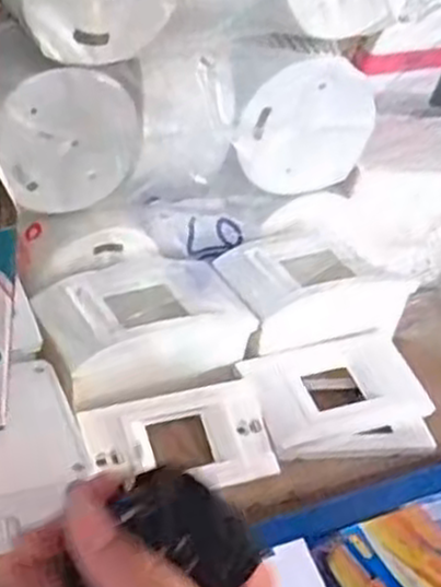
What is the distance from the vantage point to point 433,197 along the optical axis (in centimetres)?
69.3

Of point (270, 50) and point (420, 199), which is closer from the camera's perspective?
point (270, 50)

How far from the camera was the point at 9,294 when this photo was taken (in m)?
0.379

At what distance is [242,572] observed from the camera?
33.0cm

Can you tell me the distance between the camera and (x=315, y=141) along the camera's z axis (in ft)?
1.878

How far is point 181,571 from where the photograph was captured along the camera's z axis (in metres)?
0.315

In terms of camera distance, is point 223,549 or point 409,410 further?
point 409,410

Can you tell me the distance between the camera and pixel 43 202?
530 millimetres

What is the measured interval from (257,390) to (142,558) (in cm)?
23.1

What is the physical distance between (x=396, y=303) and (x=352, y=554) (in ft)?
1.524

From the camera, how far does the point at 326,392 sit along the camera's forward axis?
0.571m

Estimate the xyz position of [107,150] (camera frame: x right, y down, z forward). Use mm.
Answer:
(-69, -88, 529)

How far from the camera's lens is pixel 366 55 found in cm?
73.3

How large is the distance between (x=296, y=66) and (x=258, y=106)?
3.2 cm

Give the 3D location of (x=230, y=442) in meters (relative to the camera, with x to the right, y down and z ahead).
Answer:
(0.006, 0.091, 0.518)

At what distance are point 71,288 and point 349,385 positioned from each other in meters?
0.196

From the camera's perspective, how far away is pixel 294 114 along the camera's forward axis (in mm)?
558

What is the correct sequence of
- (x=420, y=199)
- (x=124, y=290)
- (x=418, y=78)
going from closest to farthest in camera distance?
(x=124, y=290) → (x=420, y=199) → (x=418, y=78)

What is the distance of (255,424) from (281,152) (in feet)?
0.586

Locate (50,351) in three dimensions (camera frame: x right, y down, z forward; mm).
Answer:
(-103, 35, 511)

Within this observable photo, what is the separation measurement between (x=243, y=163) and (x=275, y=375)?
0.140m

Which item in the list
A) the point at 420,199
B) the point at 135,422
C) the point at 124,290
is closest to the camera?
the point at 135,422

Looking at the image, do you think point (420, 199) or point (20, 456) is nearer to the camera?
point (20, 456)
